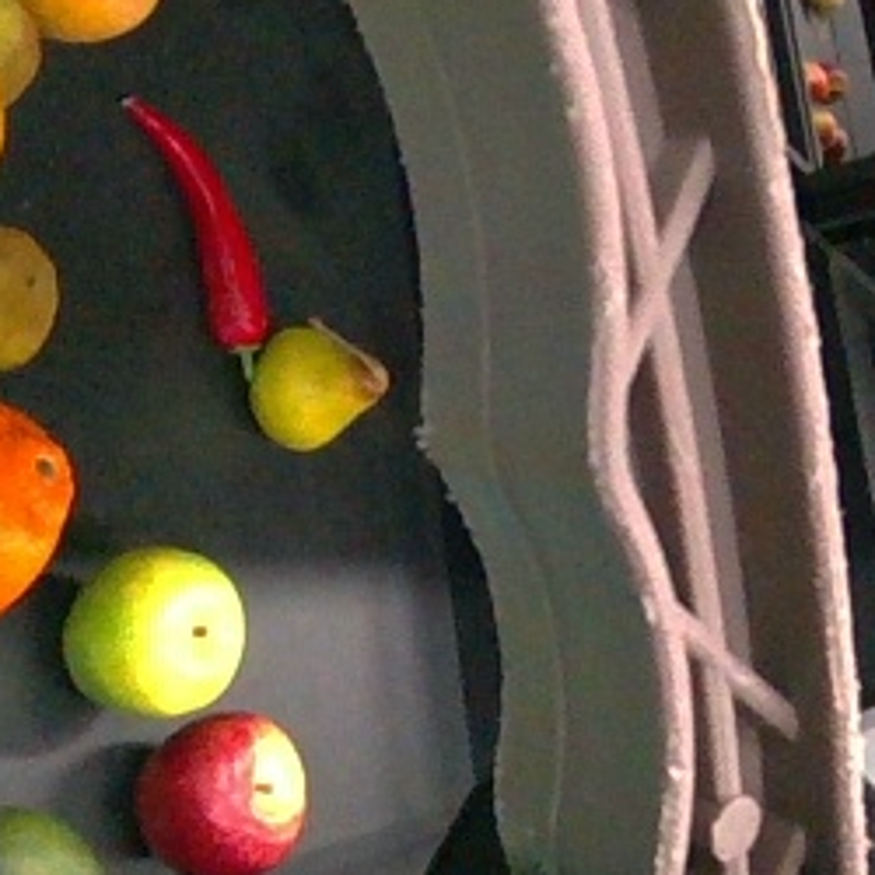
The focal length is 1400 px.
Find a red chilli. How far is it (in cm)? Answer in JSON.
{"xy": [236, 306], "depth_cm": 77.5}
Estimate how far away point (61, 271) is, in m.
0.69
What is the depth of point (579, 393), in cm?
6.3
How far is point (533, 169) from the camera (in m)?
0.06
